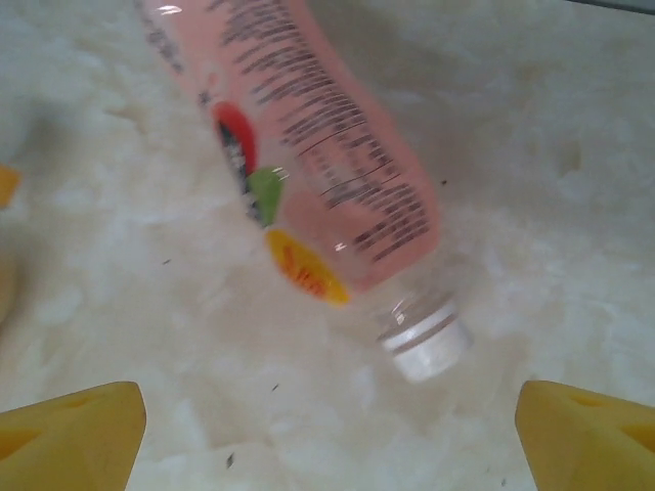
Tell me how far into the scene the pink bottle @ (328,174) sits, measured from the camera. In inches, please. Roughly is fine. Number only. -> 5
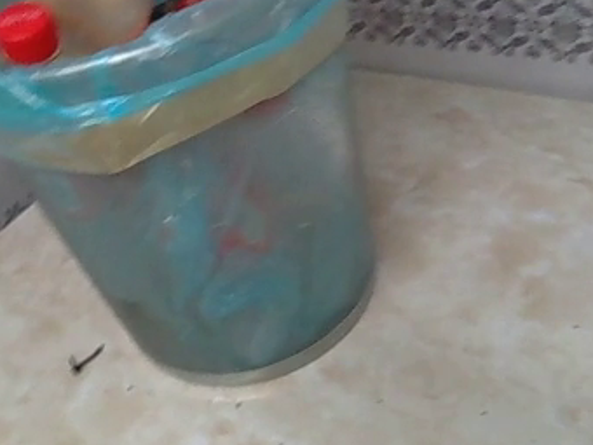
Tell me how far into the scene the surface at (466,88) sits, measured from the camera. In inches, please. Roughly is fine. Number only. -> 28
